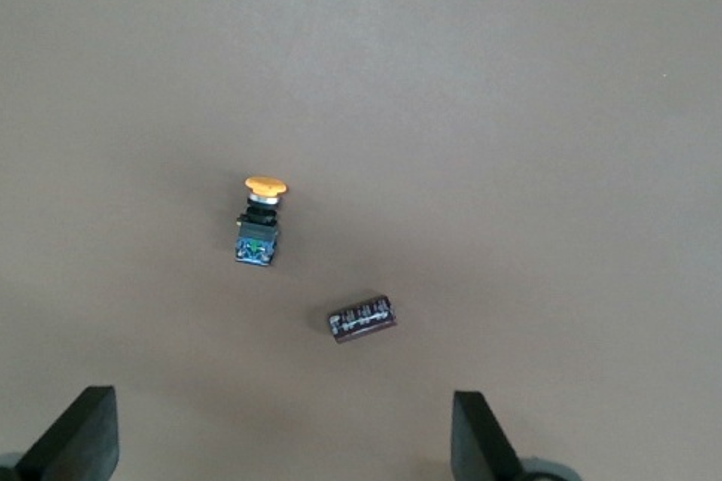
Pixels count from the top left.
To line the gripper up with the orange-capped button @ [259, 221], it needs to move 5.0 cm left.
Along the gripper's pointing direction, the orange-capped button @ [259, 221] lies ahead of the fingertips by 37.8 cm.
